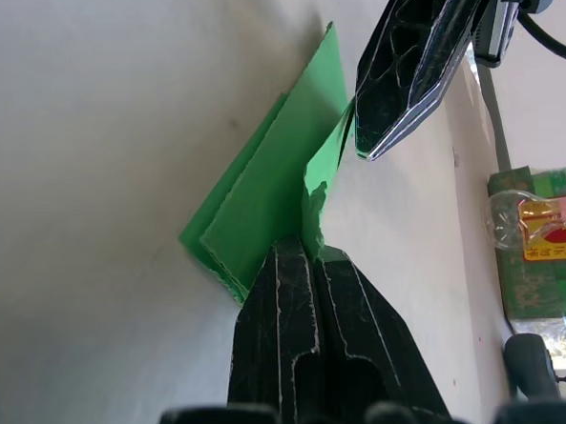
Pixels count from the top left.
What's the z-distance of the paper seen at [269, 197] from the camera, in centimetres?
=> 10.9 cm
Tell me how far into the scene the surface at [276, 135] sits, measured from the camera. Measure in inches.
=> 4.8 in
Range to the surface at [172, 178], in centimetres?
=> 8.9 cm
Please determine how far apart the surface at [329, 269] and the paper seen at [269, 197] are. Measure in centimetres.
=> 3.9 cm
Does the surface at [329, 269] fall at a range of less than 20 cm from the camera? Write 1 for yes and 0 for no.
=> 1
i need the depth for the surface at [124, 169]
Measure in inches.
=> 3.2 in
